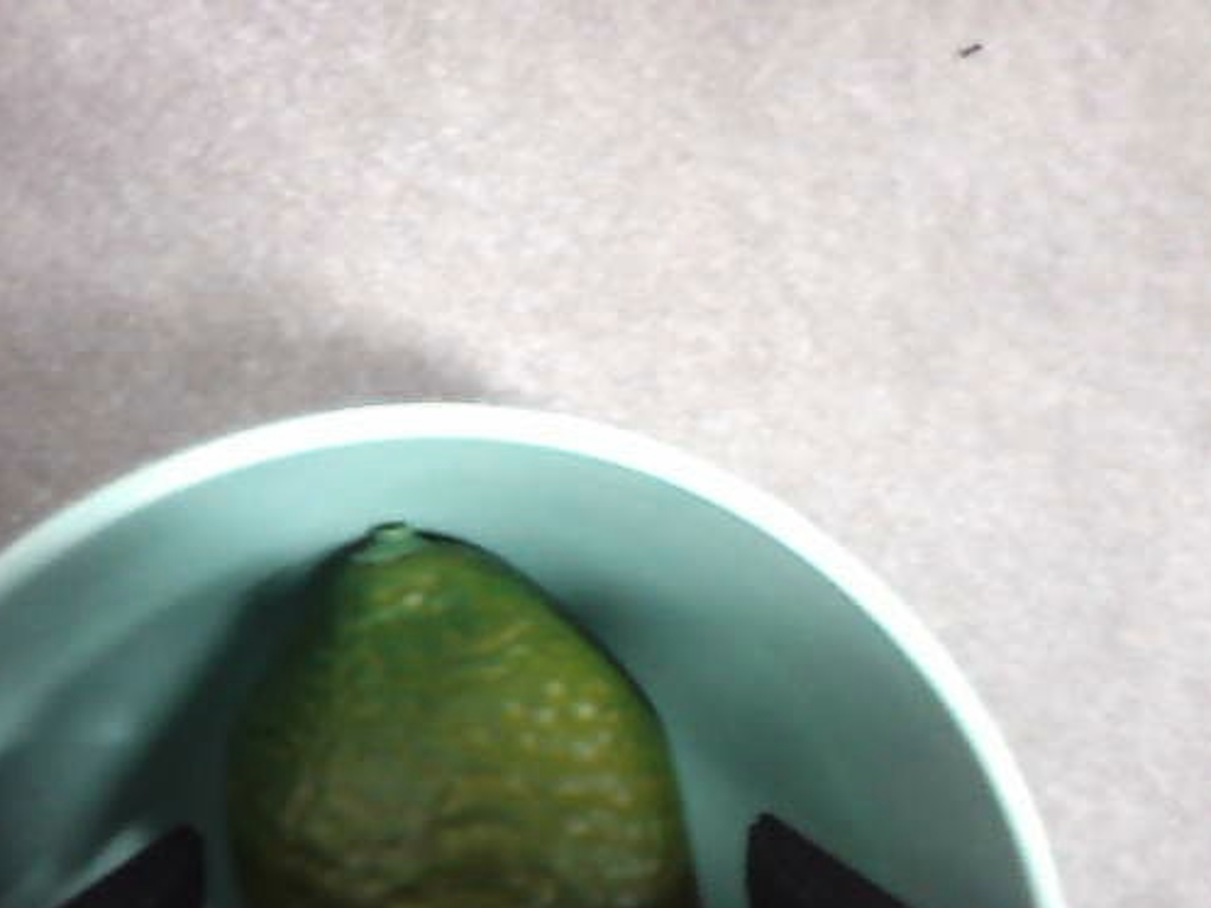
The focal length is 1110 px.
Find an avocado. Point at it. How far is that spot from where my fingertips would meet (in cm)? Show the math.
Where the fingertips would meet: pixel (488, 853), depth: about 12.3 cm
Avocado: pixel (469, 843), depth: about 10.5 cm
Ahead = object depth - fingertip depth = 10.5 - 12.3 = -1.8 cm
Right of the fingertips: about -0.2 cm
Down from the fingertips: about -0.5 cm
Total distance = sqrt(ahead^2 + right^2 + down^2) = sqrt((-1.8)^2 + (-0.2)^2 + (-0.5)^2) = 1.9 cm
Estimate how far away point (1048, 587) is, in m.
0.17
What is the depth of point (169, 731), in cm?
14.4
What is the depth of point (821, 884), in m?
0.10
